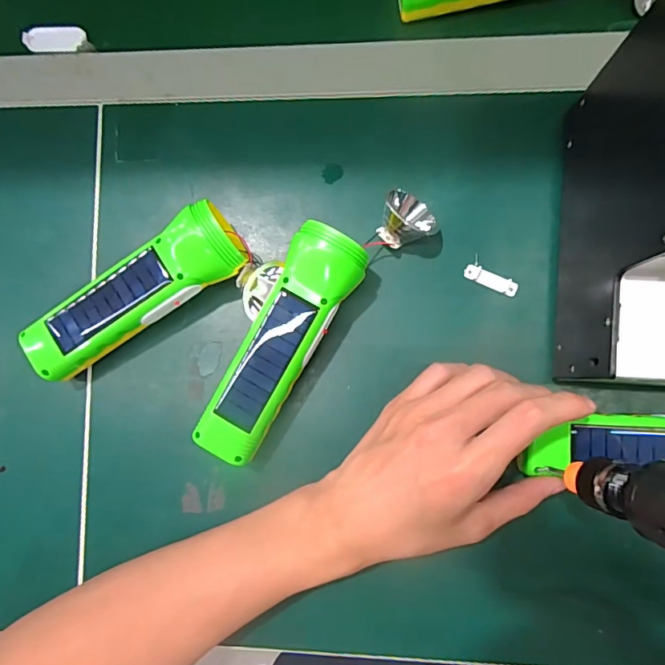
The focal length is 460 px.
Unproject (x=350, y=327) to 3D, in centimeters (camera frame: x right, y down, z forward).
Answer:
(1.2, -0.2, 33.0)

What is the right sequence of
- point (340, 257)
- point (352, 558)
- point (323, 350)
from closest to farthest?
point (352, 558), point (340, 257), point (323, 350)

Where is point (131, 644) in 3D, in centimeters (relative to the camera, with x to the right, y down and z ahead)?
(-11.7, 18.1, 25.2)

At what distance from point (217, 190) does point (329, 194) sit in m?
0.08

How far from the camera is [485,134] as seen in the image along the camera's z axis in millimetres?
334

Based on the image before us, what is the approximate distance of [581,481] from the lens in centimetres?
23.1

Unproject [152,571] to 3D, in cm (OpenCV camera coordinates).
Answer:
(-11.6, 15.4, 28.3)

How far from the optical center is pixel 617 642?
291 mm

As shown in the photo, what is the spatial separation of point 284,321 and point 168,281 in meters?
0.08

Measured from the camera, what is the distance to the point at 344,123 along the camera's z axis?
346mm

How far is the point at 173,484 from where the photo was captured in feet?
1.06

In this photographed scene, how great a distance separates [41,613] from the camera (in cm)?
28.7

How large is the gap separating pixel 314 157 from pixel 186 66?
0.12 meters

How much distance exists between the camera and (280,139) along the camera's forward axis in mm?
352

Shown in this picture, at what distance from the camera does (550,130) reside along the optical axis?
0.32 m

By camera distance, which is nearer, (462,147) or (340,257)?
(340,257)

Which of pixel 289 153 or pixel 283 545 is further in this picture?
pixel 289 153

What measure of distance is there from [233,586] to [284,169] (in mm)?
286

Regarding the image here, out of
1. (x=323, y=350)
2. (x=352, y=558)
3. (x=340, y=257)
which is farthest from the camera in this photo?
(x=323, y=350)

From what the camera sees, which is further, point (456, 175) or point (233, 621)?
point (456, 175)

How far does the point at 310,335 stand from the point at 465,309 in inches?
4.61

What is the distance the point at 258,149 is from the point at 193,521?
276 millimetres

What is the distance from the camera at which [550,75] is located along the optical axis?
0.32 m
